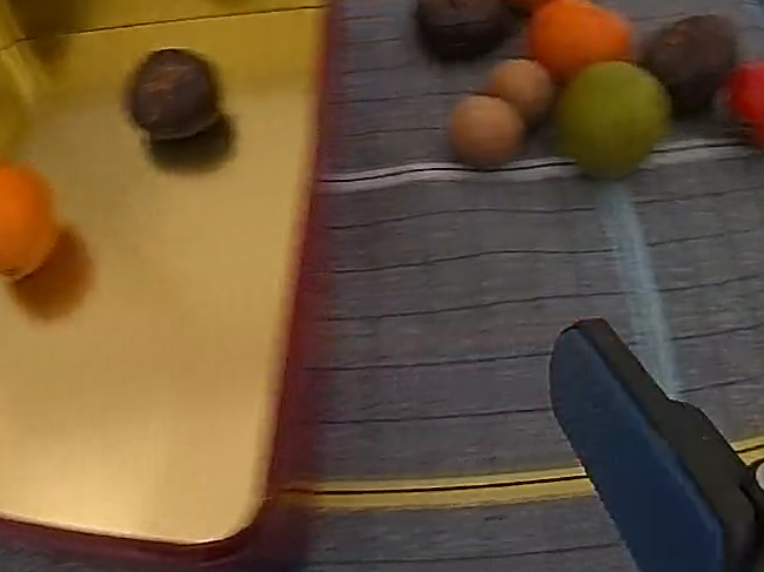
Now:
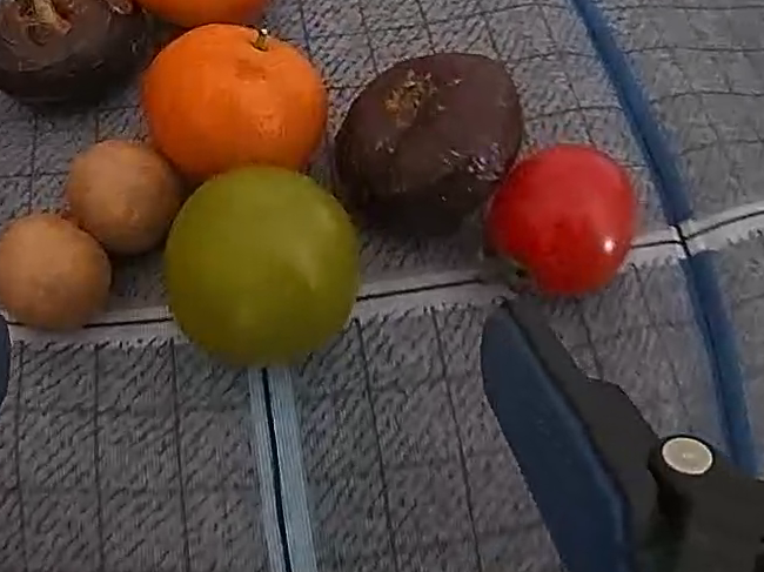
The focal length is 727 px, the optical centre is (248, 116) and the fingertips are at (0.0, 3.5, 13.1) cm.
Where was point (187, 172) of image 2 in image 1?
[562, 72]
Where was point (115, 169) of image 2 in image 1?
[523, 70]
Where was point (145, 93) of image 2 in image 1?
[528, 35]
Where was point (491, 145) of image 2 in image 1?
[728, 60]
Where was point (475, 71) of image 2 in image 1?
[714, 25]
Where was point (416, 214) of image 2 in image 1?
[689, 98]
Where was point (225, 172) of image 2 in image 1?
[591, 65]
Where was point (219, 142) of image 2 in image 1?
[583, 52]
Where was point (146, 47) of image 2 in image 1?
[512, 20]
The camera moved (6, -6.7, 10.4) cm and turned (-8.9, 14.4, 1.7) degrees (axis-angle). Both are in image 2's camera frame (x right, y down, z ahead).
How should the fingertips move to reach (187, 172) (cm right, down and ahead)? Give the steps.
Same point in image 1: (562, 72)
Lens distortion: significant, but it mostly cancels in the depth
With the camera's turn undone = (562, 72) rotated by (8.9, -14.4, -1.7) degrees = (364, -43)
Shift in y = -43 - 172 = -215 px
Pixels from centre = -43 - 116 = -159 px
Depth = (focal length * move down - pixels from centre * move ahead) / shift = (727 * (-6.7) - (-159) * 10.4) / (-215) = (-4870.9 - (-1653.6)) / (-215) = -3217.3 / (-215) = 15.0 cm
Right of the camera = (x - centre x) * depth / focal length = (187 - 248) * 15.0 / 727 = -1.3 cm
Down from the camera = (y - centre y) * depth / focal length = (172 - 116) * 15.0 / 727 = 1.2 cm
From the fingertips = (right, down, depth) - fingertips = (-1.3, 1.2, 15.0) - (0.0, 3.5, 13.1) = (-1.3, -2.3, 1.9) cm
Would closing now pinch that exact spot? no
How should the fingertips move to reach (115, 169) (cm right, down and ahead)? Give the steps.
Same point in image 1: (523, 70)
Lens distortion: too large to triangulate
Depth by eye: about 14.6 cm
Right of the camera = (x - centre x) * depth / focal length = (115 - 248) * 14.6 / 727 = -2.7 cm
Down from the camera = (y - centre y) * depth / focal length = (169 - 116) * 14.6 / 727 = 1.1 cm
From the fingertips = (right, down, depth) - fingertips = (-2.7, 1.1, 14.6) - (0.0, 3.5, 13.1) = (-2.7, -2.4, 1.5) cm
Would closing now pinch that exact spot? no
